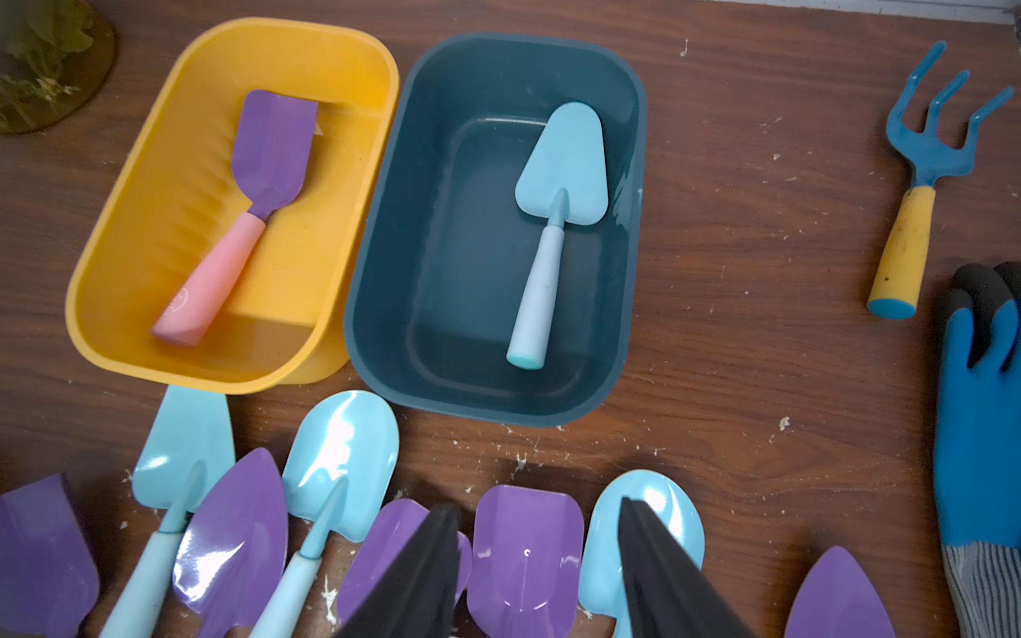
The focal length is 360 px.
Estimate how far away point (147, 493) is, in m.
0.247
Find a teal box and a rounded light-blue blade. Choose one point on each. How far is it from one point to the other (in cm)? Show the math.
Teal box: at (431, 167), depth ≈ 28.7 cm
Rounded light-blue blade: at (677, 515), depth ≈ 23.0 cm
Offset in the image plane ≈ 28.8 cm
Depth offset = 28.7 - 23.0 = 5.7 cm
Distance = √(offset in the image plane² + depth offset²) = √(28.8² + 5.7²) = 29.4 cm
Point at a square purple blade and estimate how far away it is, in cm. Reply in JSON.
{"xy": [525, 553], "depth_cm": 22.8}
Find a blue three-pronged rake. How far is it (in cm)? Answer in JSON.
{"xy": [933, 144], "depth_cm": 30.5}
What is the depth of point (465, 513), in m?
0.247
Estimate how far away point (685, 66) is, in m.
0.339
